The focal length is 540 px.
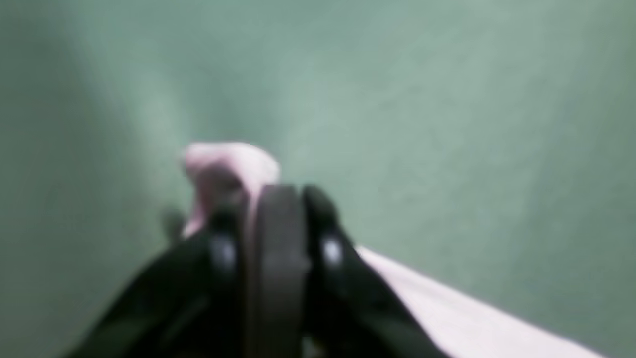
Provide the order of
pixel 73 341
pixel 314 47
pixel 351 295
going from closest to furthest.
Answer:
pixel 351 295, pixel 73 341, pixel 314 47

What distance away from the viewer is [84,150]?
149 millimetres

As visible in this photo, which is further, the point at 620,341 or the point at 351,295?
the point at 620,341

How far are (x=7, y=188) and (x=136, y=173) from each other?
0.120 ft

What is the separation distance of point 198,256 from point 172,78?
0.08m

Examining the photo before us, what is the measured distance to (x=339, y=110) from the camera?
155 mm

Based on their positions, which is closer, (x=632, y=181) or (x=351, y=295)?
(x=351, y=295)

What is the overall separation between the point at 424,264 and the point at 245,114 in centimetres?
6.3

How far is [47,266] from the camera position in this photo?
137mm

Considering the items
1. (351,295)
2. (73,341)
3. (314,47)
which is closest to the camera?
(351,295)

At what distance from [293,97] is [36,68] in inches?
2.97

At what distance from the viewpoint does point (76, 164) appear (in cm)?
14.7

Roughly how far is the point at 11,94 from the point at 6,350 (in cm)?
7.3

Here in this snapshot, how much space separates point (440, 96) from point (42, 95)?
112 mm

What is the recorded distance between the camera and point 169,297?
8.3 centimetres

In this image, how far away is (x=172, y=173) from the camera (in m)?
0.15

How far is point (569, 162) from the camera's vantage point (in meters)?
0.15

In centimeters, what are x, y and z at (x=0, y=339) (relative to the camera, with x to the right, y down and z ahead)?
(-8.3, 4.2, 13.1)

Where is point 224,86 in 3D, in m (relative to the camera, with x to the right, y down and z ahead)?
(-0.027, -0.026, 0.156)

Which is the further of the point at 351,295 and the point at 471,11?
the point at 471,11

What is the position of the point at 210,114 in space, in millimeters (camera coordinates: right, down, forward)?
(-30, -18, 153)

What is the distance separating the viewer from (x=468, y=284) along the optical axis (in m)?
0.14

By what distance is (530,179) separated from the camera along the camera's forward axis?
0.485ft
